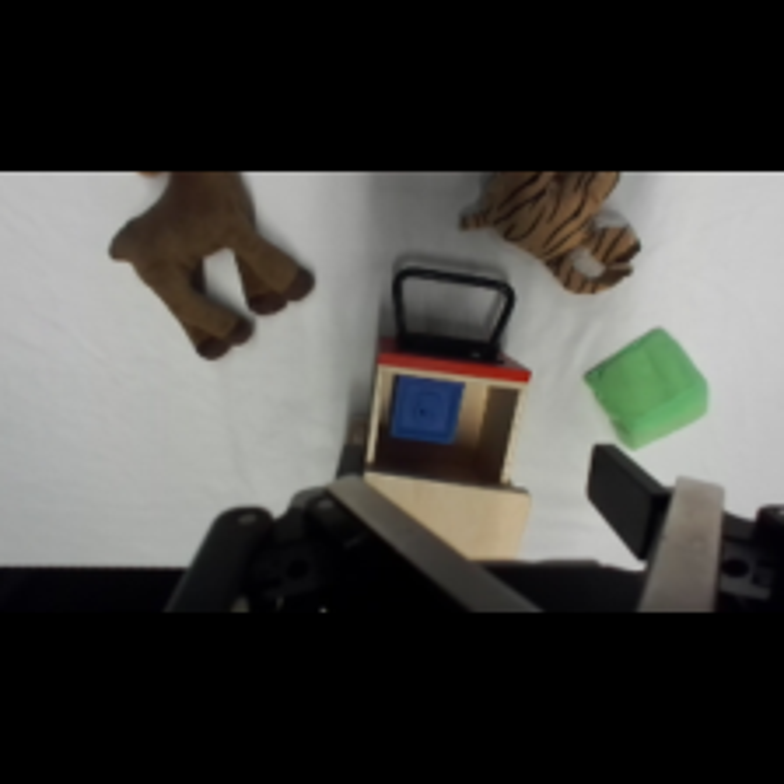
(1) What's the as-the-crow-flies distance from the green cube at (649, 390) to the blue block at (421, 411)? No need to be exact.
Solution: 8 inches.
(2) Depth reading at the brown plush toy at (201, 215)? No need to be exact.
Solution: 12 inches.
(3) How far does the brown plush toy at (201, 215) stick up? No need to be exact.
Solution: 2 inches.
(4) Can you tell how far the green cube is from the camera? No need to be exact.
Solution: 15 inches.
